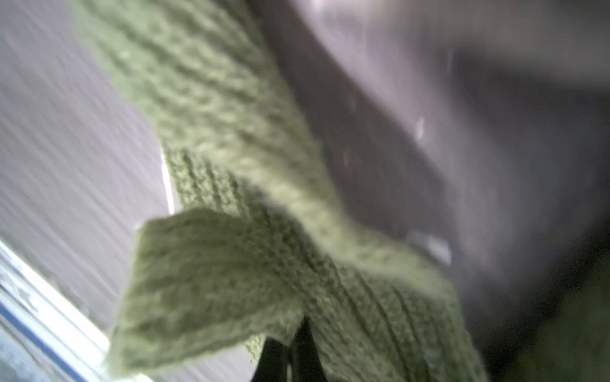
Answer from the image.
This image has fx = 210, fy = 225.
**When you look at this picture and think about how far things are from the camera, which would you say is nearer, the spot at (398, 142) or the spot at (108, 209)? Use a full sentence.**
Looking at the spot at (398, 142) and the spot at (108, 209), what sits nearer the lens is the spot at (398, 142).

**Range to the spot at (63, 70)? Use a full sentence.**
The distance between the lens and the spot at (63, 70) is 0.084 m.

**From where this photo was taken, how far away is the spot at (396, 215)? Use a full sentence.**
Seen from the camera, the spot at (396, 215) lies at a depth of 0.071 m.

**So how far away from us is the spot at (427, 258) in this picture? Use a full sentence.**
The spot at (427, 258) appears at a camera distance of 0.073 m.

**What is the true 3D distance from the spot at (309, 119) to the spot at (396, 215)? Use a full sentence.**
The segment joining the spot at (309, 119) and the spot at (396, 215) has a length of 0.041 m.

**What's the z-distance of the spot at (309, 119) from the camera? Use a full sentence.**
The distance between the lens and the spot at (309, 119) is 0.068 m.

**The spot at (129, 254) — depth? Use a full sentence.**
Along the camera's viewing axis, the spot at (129, 254) is 0.109 m out.

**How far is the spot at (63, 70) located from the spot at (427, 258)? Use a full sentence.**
Between the spot at (63, 70) and the spot at (427, 258), the distance is 0.152 m.

